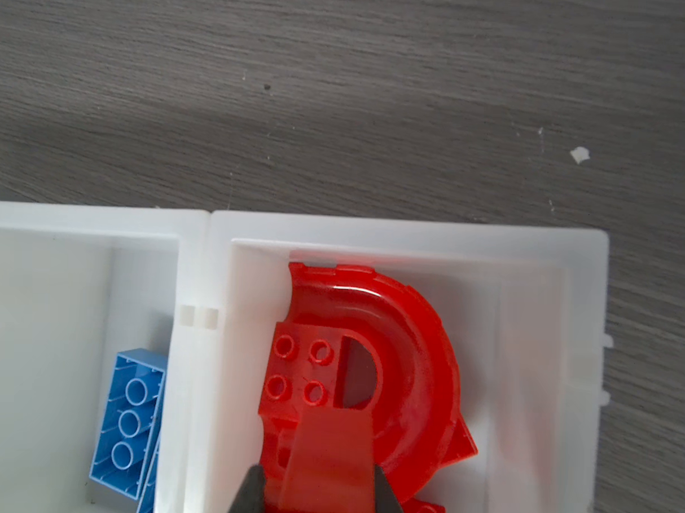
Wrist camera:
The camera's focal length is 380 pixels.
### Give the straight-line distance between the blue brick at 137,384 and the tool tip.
around 0.142 m

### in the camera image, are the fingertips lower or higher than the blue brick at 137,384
lower

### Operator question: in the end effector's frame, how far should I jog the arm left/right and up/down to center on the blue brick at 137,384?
0.092 m to the left / 0.055 m down

